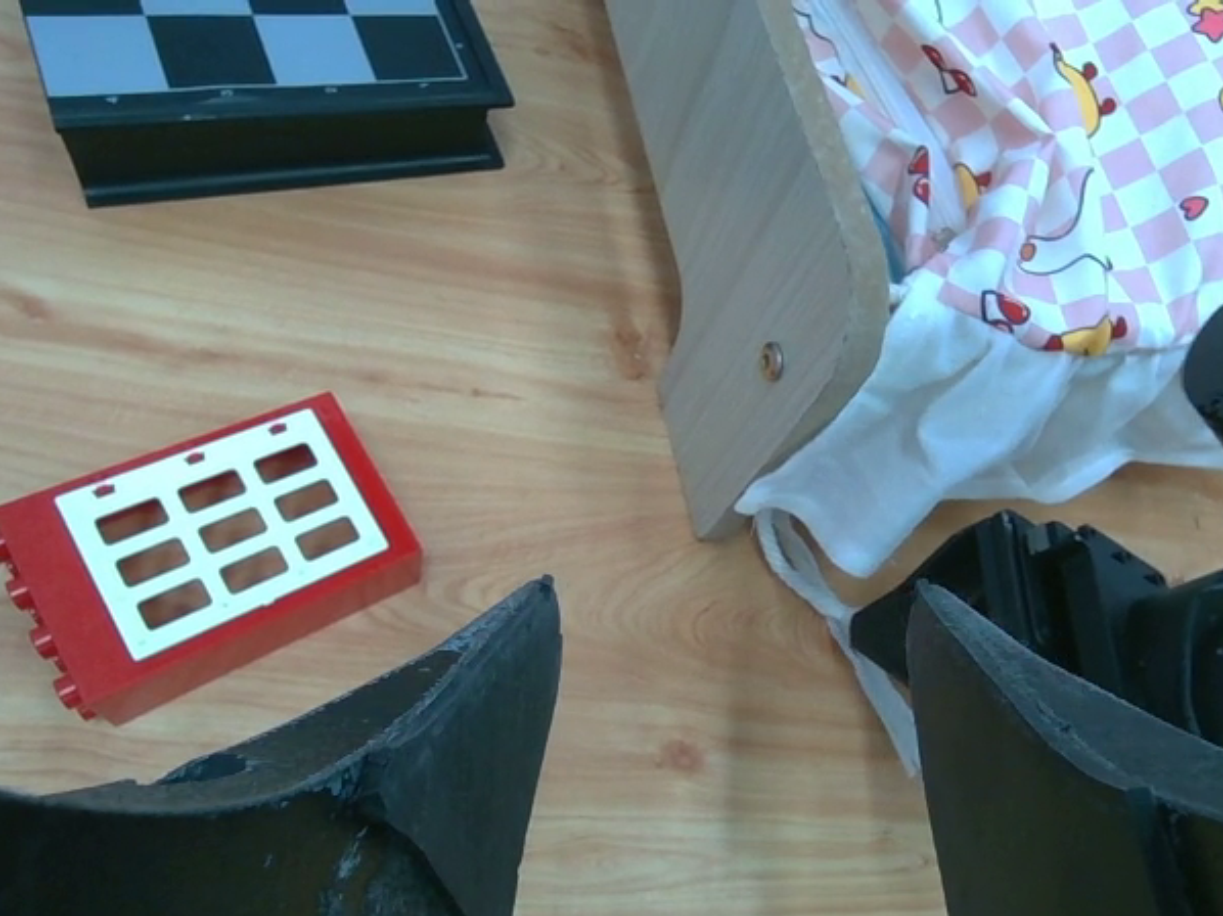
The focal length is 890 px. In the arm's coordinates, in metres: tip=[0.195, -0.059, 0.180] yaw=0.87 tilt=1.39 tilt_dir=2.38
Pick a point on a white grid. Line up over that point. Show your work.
White grid: at (236, 450)
Where the gripper would land: (564, 779)
Gap right in the picture: about -0.115 m
Gap up in the picture: about 0.084 m
Picture right, in the arm's axes = (cos(yaw), sin(yaw)) = (cos(0.87), sin(0.87)) = (0.645, 0.764)
Picture up, in the arm's axes = (-sin(yaw), cos(yaw)) = (-0.764, 0.645)
Move = gap right * picture right + gap up * picture up = -0.115 * (0.645, 0.764) + 0.084 * (-0.764, 0.645) = (-0.138, -0.034) m
Target = tip + move = (0.195, -0.059) + (-0.138, -0.034) = (0.057, -0.093) m
Length of the move = sqrt((-0.138)^2 + (-0.034)^2) = 0.142 m
Already lined up (within 0.02 m)? 0.142 >= 0.02, so no
